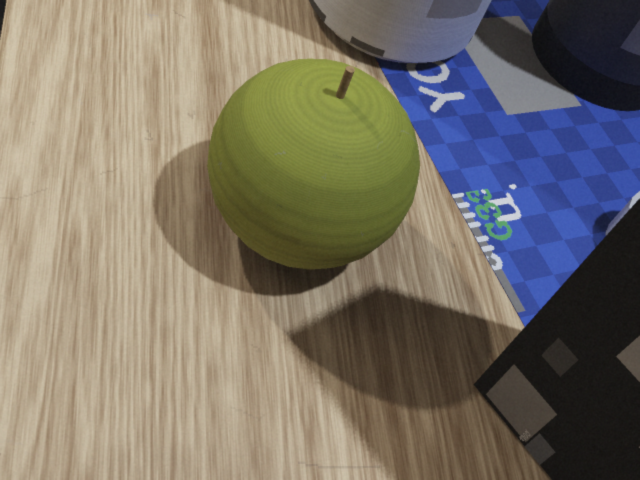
Check whether the distance from the camera to the spot at pixel (231, 167) is below 30 cm.

Yes

what is distance of the spot at pixel (332, 110) to the camera
Tell me briefly.

Roughly 23.1 cm from the viewpoint.

Has the spot at pixel (360, 238) got more than 10 cm of space between it and the camera?

Yes

Depth order question: does the spot at pixel (251, 234) come after the spot at pixel (607, 168) going away from the camera?

No

Tell me the distance from the camera to the spot at pixel (609, 250). Tell me briefly.

Looks like 19.9 cm.

Give the 3D distance separating the spot at pixel (360, 238) and the spot at pixel (607, 168). Tell me briefly.

They're about 14.4 cm apart.

Could you check if the spot at pixel (85, 337) is closer to the camera than 40 cm?

Yes

